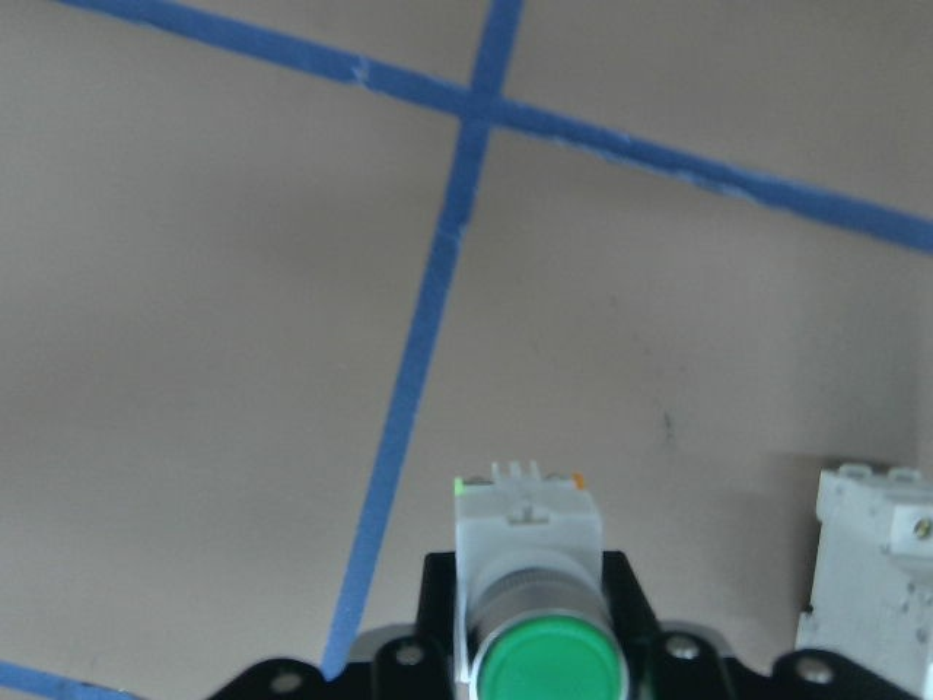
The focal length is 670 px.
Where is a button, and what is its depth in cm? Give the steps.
Pixel: (528, 530)
Opposite edges: (457, 581), (601, 581)
Apparent span = 601 − 457 = 144 px
Physical span ≈ 3.0 cm
Distance from the camera = focal length × physical span / apparent span = 670 × 3.0 / 144 = 14.0 cm
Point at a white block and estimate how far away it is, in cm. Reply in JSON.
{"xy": [869, 562], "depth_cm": 20.7}
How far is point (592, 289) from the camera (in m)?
0.229
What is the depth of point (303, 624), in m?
0.242
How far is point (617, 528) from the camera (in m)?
0.240
